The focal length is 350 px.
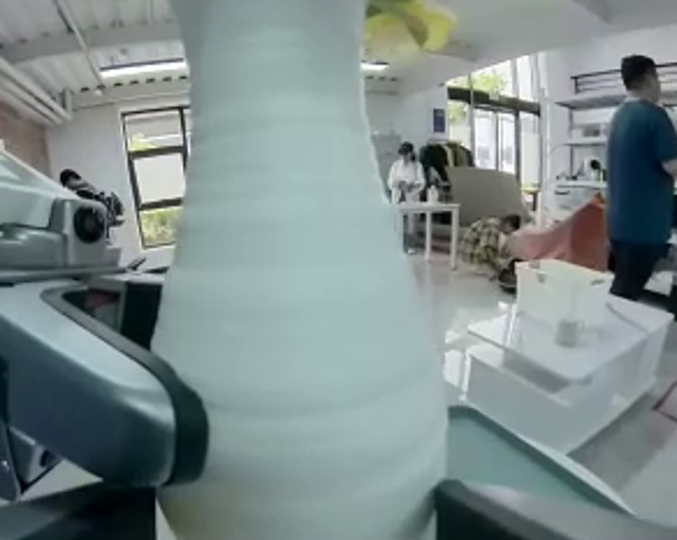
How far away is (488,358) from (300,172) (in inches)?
58.91

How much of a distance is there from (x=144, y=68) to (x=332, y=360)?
13.444 feet

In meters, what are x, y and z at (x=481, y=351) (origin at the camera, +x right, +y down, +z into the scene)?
(0.610, 0.333, 1.432)

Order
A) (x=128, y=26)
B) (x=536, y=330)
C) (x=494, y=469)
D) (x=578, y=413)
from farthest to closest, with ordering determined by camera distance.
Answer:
(x=128, y=26), (x=536, y=330), (x=578, y=413), (x=494, y=469)

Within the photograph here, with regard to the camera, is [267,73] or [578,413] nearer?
[267,73]

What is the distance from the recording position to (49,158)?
384.8cm

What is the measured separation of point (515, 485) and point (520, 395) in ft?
3.171

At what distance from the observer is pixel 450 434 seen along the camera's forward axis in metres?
0.468

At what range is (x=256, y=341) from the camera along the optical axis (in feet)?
0.194

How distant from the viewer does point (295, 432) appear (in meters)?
0.057

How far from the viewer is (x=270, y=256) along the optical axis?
0.061m

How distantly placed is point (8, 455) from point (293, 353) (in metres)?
0.132

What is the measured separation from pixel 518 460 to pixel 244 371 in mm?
482

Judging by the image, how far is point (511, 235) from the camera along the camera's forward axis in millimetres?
3356

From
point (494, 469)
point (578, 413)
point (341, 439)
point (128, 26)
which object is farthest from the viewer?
point (128, 26)

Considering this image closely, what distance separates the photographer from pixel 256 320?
0.060 metres

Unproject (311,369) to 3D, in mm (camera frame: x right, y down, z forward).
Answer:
(-4, 17, 59)

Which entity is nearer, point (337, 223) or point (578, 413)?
point (337, 223)

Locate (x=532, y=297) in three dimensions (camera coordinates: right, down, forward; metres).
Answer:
(0.815, 0.103, 1.407)

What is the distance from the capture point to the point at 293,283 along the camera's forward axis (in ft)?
0.200

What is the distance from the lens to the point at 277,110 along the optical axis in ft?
0.214

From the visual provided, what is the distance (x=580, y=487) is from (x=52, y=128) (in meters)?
5.908
